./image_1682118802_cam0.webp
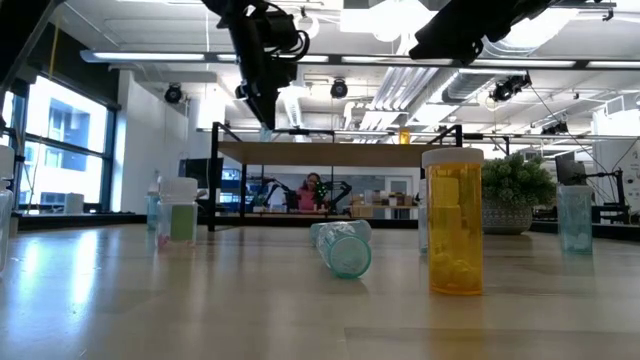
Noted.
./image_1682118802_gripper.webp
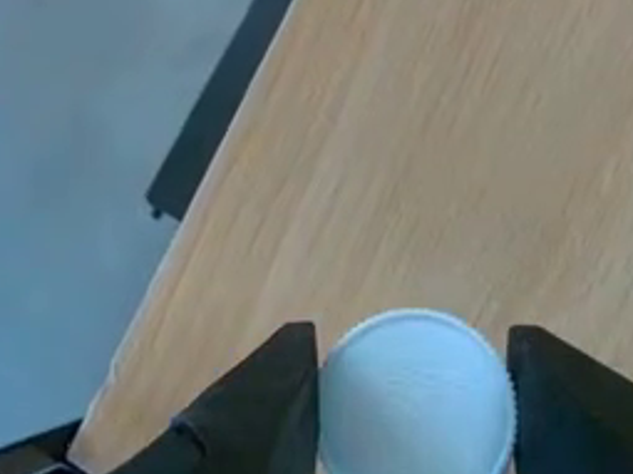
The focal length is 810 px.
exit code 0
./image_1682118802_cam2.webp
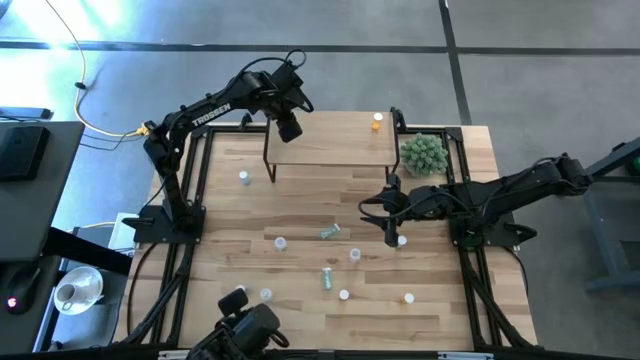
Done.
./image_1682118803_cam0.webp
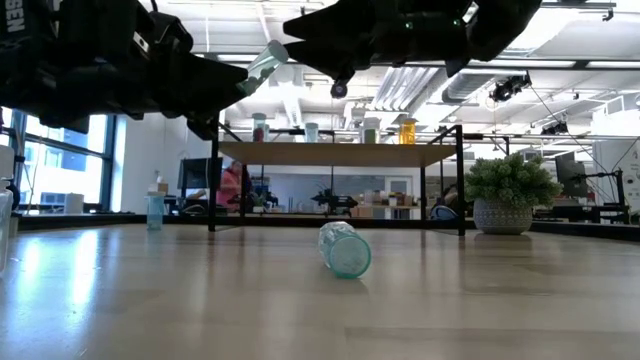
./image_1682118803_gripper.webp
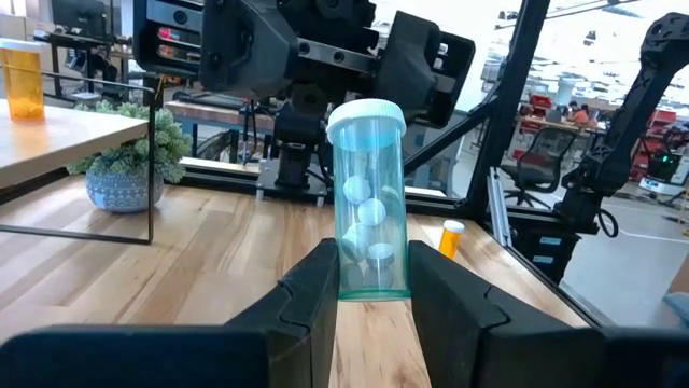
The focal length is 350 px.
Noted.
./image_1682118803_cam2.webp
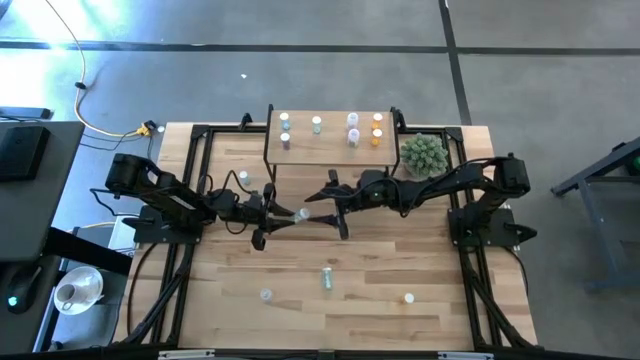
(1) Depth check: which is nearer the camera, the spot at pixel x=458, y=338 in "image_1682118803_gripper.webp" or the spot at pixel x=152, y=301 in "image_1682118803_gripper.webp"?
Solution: The spot at pixel x=458, y=338 in "image_1682118803_gripper.webp".
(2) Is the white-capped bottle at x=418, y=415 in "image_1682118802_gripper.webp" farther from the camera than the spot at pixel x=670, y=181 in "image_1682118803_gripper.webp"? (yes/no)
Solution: No.
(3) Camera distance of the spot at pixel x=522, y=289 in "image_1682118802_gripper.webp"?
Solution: 153 mm.
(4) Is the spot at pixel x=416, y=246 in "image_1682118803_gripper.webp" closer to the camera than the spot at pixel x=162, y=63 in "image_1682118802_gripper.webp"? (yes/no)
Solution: Yes.
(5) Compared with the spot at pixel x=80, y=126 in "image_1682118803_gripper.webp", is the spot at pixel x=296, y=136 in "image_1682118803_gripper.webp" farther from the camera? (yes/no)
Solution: Yes.
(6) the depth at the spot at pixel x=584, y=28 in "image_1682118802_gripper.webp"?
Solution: 150 mm.
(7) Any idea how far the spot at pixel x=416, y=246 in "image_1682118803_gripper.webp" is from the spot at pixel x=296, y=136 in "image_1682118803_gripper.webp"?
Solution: 537 mm.
